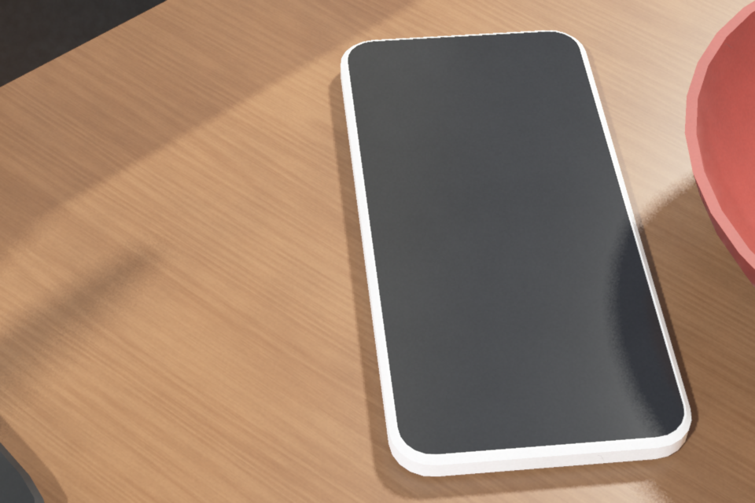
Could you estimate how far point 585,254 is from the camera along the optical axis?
41.6 cm

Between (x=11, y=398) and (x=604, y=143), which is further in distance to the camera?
(x=604, y=143)

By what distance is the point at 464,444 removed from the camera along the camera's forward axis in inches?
14.74

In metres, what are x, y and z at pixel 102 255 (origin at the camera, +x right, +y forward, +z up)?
(-0.076, 0.424, -0.001)

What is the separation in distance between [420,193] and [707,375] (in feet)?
0.309

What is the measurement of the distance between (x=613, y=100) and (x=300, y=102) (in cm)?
9.6

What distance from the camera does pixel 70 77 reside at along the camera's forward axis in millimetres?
473

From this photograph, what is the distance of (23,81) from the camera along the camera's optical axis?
47.1 centimetres

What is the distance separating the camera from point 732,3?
50.1 centimetres

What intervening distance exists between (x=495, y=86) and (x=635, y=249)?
74 millimetres

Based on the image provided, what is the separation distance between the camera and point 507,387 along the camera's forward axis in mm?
386

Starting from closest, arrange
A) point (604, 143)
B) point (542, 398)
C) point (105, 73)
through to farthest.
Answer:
point (542, 398) < point (604, 143) < point (105, 73)

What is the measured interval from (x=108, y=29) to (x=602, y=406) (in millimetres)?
155

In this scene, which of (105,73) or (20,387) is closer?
(20,387)

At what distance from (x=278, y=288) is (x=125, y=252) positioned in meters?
0.045

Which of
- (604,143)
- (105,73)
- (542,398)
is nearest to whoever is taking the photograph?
(542,398)

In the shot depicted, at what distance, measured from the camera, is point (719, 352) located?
1.329 ft

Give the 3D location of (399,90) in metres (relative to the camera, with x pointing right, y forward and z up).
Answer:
(0.007, 0.459, 0.048)

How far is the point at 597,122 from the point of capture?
451mm

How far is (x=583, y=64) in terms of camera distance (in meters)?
0.468

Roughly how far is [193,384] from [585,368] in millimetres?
101

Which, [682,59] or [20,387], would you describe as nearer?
[20,387]

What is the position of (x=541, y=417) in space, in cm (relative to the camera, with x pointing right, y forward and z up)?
(4.1, 38.0, -4.1)
